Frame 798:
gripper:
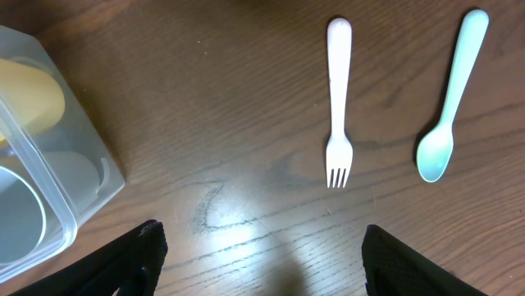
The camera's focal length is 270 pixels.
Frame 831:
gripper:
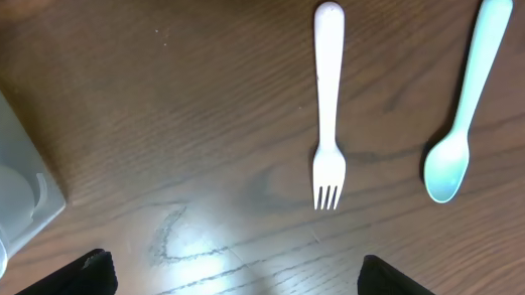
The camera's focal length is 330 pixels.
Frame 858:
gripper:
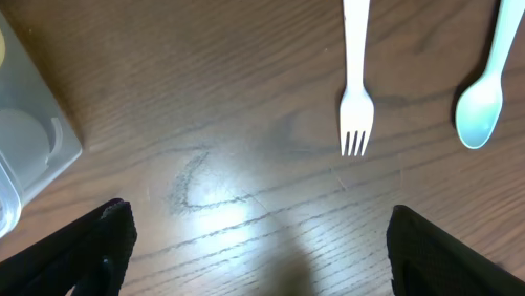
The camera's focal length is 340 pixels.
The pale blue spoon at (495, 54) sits 24.3cm from the gripper's fingertips.
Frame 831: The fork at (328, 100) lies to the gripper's right.
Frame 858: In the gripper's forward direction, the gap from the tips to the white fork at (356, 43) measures 17.5cm.
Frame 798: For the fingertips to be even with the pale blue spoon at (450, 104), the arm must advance 17.0cm.
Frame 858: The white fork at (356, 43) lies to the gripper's right.
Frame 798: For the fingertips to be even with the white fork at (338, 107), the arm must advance 17.4cm.
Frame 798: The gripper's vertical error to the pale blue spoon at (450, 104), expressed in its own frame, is 0.5cm up.
